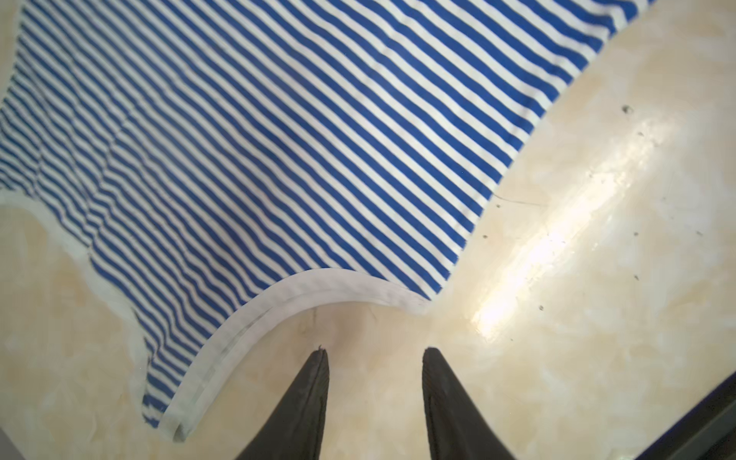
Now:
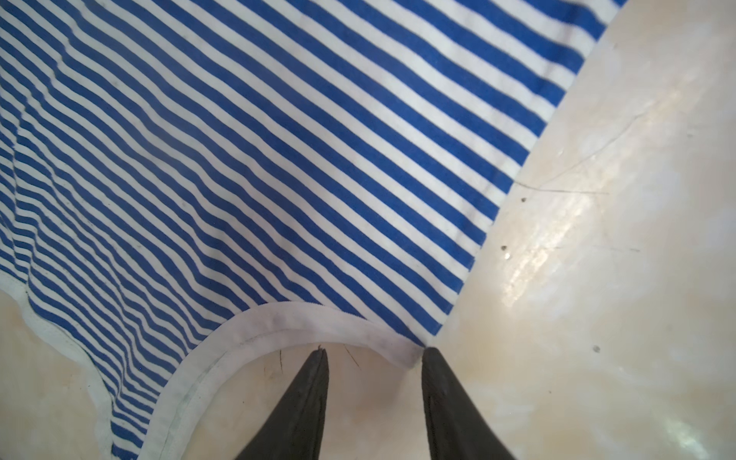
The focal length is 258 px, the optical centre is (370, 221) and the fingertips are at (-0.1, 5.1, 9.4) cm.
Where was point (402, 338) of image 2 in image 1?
[415, 295]
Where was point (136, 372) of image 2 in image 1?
[184, 325]
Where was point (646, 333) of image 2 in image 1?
[571, 297]
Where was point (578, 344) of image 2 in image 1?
[530, 304]
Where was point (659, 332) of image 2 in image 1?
[578, 297]
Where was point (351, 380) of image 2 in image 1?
[371, 332]
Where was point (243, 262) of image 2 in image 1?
[297, 236]
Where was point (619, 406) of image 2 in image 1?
[555, 349]
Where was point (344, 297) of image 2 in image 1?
[372, 264]
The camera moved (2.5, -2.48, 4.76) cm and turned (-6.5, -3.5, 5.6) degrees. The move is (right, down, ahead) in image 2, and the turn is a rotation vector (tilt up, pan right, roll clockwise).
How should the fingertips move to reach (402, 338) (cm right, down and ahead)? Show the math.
In image 1: (415, 295)
Lens distortion: small
With the camera's turn undone = (415, 295) rotated by (6.5, 3.5, -5.6) degrees = (436, 260)
Disparity in y = 260 - 338 = -78 px
Pixels from centre = 260 - 221 = 39 px
Depth = (focal length × move down - pixels from centre × move ahead) / disparity = (258 × (-2.48) - 39 × 4.76) / (-78) = (-639.84 - 185.64) / (-78) = -825.48 / (-78) = 10.6 cm
Right of the camera ≈ 1.3 cm
Down from the camera ≈ 4.5 cm
From the fingertips = (right, down, depth) - fingertips = (1.3, 4.5, 10.6) - (-0.1, 5.1, 9.4) = (1.4, -0.6, 1.2) cm
Between the fingers? maybe
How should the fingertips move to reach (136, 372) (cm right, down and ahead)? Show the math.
In image 1: (184, 325)
Lens distortion: small
With the camera's turn undone = (184, 325) rotated by (6.5, 3.5, -5.6) degrees = (222, 304)
Disparity in x = 222 - 136 = 86 px
Pixels from centre = 222 - 370 = -148 px
Depth = (focal length × move right - pixels from centre × move ahead) / disparity = (258 × 2.5 - (-148) × 4.76) / 86 = (645 - (-704.48)) / 86 = 1349.48 / 86 = 15.7 cm
Right of the camera ≈ -14.3 cm
Down from the camera ≈ 8.6 cm
From the fingertips = (right, down, depth) - fingertips = (-14.3, 8.6, 15.7) - (-0.1, 5.1, 9.4) = (-14.2, 3.5, 6.3) cm
Between the fingers? no
